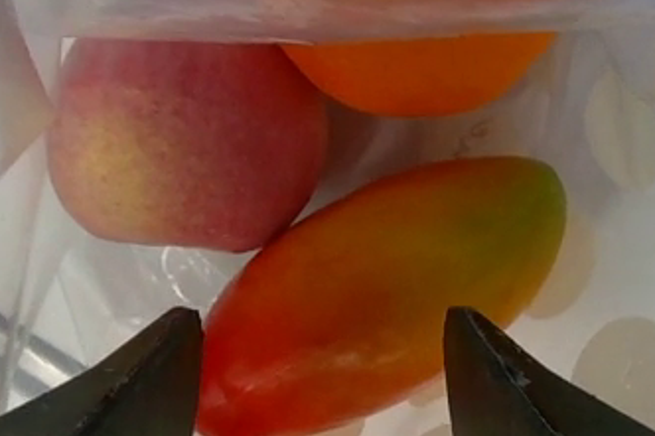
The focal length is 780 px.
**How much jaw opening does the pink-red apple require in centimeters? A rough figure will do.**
approximately 5 cm

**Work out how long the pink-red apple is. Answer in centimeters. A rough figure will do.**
approximately 7 cm

